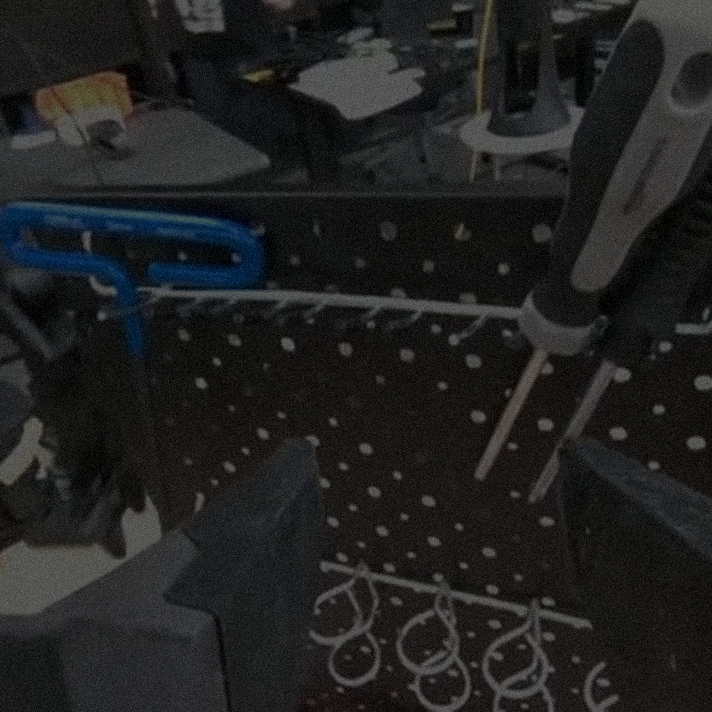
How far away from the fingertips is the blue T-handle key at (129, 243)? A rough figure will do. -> 194 millimeters
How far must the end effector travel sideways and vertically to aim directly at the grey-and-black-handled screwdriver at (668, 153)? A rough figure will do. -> right 55 millimeters and up 42 millimeters
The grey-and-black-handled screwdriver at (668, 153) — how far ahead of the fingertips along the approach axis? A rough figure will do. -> 66 millimeters
